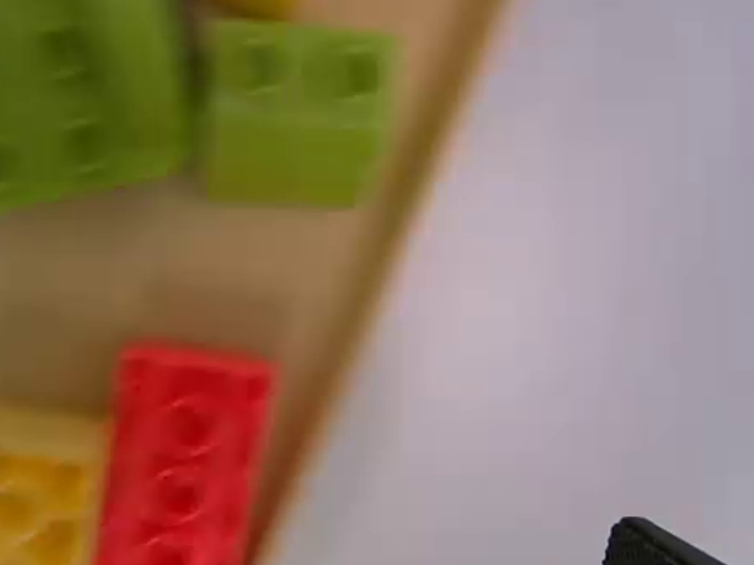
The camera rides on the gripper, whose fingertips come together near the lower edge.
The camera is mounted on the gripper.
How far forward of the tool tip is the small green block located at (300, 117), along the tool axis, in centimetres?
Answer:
5.4
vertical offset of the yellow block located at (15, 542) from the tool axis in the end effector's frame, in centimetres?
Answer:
down by 2.7
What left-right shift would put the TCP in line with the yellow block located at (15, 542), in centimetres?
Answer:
left by 5.7
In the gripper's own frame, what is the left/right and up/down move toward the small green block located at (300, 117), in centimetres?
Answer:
right by 0.2, then up by 5.4
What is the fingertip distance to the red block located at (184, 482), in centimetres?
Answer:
5.9
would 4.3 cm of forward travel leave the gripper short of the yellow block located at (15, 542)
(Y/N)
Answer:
N
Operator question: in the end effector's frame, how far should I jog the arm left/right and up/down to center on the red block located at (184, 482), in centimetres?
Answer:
left by 2.4, then down by 2.6
